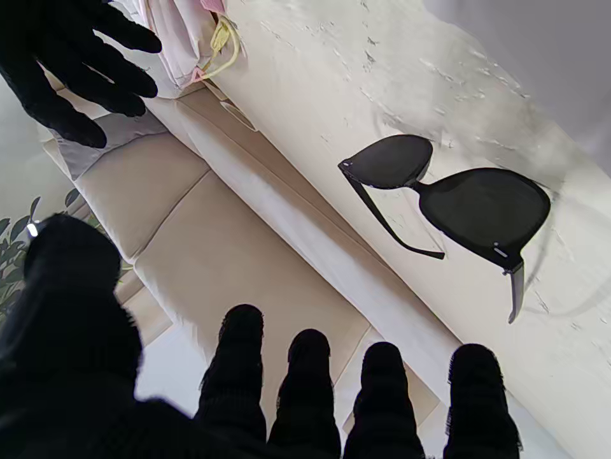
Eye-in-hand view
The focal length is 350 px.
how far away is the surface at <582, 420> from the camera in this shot 31.8 centimetres
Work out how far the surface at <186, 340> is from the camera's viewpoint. 53.3 centimetres
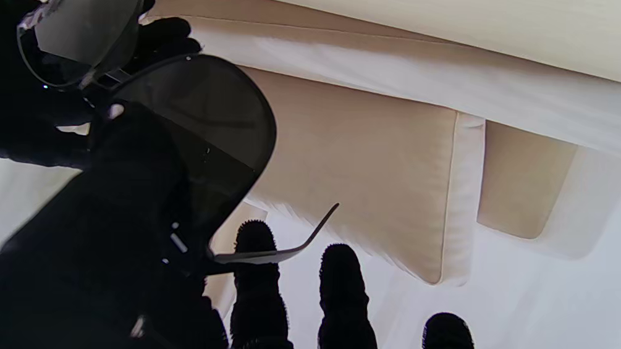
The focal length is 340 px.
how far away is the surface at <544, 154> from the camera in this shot 40.5 centimetres
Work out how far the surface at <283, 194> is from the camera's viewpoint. 52.2 centimetres
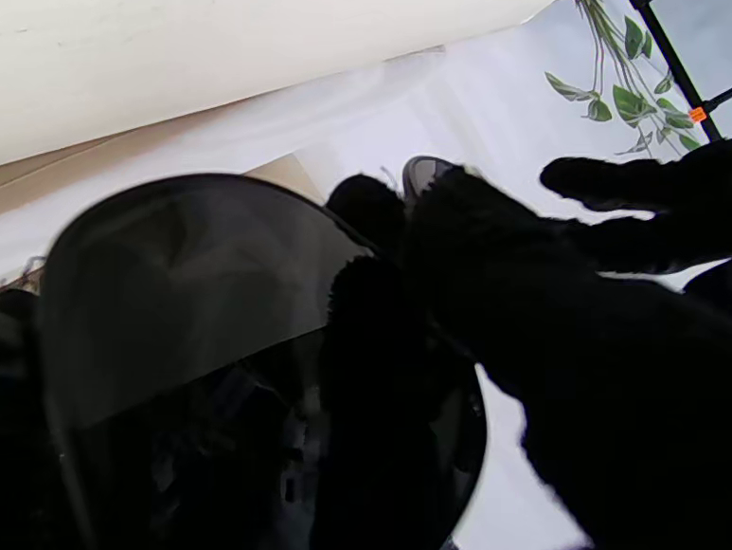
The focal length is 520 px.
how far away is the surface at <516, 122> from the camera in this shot 74.3 centimetres
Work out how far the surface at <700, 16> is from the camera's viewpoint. 95.9 centimetres
